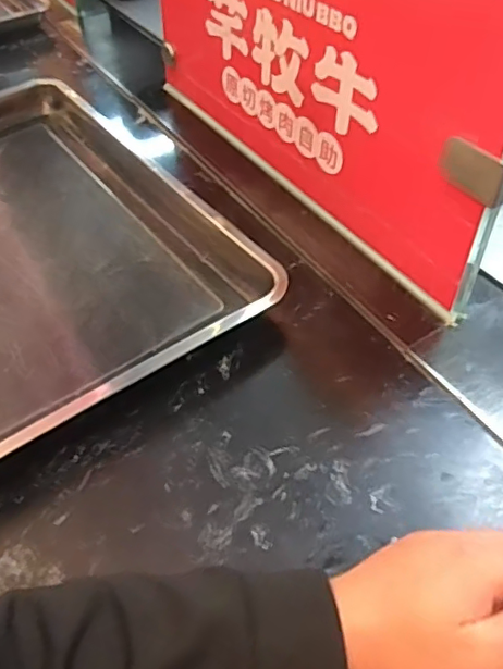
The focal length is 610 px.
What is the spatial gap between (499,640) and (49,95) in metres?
0.819

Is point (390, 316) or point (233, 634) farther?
point (390, 316)

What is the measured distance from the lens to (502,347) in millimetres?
597

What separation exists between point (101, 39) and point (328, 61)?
0.826 meters

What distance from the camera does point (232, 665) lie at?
36.3 centimetres

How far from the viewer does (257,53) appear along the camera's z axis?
0.674m

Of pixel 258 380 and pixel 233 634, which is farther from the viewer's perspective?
pixel 258 380

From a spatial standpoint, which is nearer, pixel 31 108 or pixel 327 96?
pixel 327 96

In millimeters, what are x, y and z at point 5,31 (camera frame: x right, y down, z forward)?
(-454, -562, 1023)

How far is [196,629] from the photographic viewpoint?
0.361 m

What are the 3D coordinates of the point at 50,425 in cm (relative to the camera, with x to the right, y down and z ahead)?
(-16.0, 7.2, 48.6)

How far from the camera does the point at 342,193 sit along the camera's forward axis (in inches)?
26.37

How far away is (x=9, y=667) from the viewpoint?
33.6 centimetres

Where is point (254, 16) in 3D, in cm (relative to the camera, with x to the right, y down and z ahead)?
(0.5, -36.0, 64.7)

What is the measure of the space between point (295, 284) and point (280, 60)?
9.94 inches

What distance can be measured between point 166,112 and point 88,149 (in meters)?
0.175

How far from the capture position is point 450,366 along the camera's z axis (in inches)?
23.06

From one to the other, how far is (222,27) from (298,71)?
14.7 cm

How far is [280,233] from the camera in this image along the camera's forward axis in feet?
2.354

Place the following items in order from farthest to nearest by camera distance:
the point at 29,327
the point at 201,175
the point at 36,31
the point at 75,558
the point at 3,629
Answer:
the point at 36,31
the point at 201,175
the point at 29,327
the point at 75,558
the point at 3,629

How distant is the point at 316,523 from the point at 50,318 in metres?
0.322

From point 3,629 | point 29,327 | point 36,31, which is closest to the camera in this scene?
point 3,629

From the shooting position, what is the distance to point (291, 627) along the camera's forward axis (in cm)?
37.4
